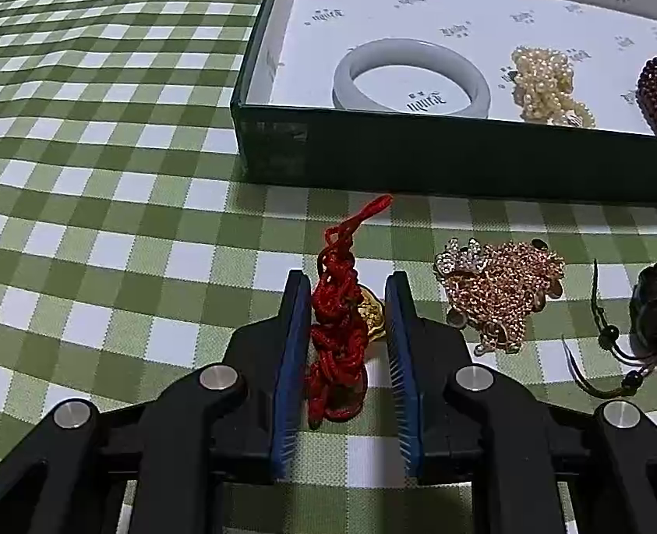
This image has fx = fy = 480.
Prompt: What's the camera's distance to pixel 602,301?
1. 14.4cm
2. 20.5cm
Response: 1

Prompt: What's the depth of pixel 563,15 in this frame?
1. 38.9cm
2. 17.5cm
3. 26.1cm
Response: 3

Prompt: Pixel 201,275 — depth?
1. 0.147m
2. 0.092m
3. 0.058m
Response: 1

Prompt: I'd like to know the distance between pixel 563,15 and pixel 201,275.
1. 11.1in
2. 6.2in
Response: 1

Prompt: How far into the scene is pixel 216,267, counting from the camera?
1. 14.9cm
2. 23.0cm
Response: 1

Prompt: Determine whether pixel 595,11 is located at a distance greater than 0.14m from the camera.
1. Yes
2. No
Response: 1

